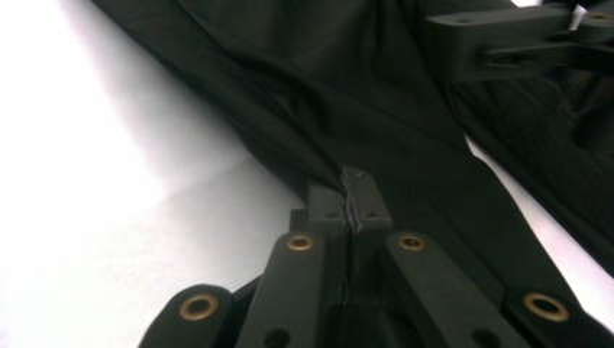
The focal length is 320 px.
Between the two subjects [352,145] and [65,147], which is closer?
[65,147]

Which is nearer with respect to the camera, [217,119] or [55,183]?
[55,183]

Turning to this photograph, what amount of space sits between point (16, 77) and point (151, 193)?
0.072 metres

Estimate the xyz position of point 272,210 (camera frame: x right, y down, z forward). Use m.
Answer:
(-0.015, 0.016, 0.138)

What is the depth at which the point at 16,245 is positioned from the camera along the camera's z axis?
0.103 m

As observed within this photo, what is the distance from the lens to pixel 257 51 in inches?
5.93

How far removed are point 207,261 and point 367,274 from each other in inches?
2.64

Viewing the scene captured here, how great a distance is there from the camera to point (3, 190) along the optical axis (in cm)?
10.8

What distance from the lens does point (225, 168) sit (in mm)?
139

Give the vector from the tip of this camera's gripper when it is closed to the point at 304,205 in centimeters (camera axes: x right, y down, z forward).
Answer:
(-1.1, 0.6, 2.0)

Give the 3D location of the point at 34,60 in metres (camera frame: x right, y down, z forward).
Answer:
(-0.115, -0.048, 0.131)

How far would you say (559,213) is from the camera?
0.667 feet

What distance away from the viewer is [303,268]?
0.211ft

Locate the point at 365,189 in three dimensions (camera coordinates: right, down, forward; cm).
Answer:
(1.7, 0.4, 9.1)

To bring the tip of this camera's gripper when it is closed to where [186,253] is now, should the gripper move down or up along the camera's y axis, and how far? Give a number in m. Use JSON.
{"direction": "down", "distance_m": 0.023}

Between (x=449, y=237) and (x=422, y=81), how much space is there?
0.094 m

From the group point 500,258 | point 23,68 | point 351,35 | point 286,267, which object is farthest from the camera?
point 351,35

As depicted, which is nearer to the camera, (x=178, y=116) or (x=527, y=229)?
(x=178, y=116)

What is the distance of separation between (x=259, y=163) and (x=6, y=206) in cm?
9.0

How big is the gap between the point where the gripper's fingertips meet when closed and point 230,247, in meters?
0.047

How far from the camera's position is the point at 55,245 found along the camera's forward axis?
0.350ft

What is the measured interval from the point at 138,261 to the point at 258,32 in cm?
12.7

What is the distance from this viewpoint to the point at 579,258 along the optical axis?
19.4 centimetres

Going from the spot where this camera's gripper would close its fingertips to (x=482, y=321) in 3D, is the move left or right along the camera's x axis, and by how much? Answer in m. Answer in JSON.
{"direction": "right", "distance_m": 0.018}

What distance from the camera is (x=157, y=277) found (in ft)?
0.370

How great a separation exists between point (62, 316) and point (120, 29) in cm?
12.4

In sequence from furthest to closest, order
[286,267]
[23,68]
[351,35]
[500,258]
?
[351,35] → [500,258] → [23,68] → [286,267]
